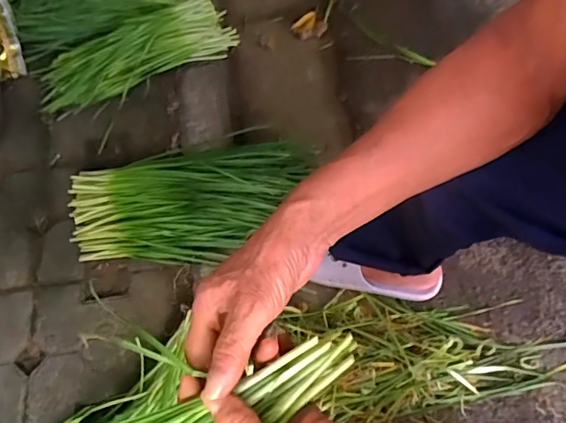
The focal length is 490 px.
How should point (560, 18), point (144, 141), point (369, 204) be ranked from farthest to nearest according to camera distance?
point (144, 141)
point (369, 204)
point (560, 18)

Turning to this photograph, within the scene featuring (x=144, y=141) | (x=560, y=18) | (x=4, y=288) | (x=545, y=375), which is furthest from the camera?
(x=144, y=141)

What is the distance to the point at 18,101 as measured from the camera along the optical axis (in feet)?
3.33

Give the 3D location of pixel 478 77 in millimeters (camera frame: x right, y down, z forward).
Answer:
(140, -96, 352)

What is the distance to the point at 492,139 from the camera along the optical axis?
1.235 feet

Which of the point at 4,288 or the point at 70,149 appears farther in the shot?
the point at 70,149

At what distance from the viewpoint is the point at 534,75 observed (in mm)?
357

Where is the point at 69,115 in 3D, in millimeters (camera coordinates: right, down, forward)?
(-428, -192, 995)

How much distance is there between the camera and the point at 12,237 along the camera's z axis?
2.993ft

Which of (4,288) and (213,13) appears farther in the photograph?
(213,13)

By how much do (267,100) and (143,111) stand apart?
0.899 feet

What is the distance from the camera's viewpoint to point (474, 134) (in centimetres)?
37.2

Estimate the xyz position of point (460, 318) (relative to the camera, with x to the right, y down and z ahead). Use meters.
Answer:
(0.302, 0.182, 0.836)

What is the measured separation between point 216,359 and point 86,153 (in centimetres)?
80.8

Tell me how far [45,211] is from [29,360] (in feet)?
0.92

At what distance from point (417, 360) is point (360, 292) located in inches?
6.16

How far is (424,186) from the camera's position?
15.37 inches

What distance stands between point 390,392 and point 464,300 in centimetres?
20.9

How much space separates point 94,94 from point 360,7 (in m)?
0.63

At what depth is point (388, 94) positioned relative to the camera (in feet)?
3.45

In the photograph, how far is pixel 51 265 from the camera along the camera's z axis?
2.878ft

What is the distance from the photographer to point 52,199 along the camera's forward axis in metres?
0.94

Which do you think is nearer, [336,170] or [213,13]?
[336,170]
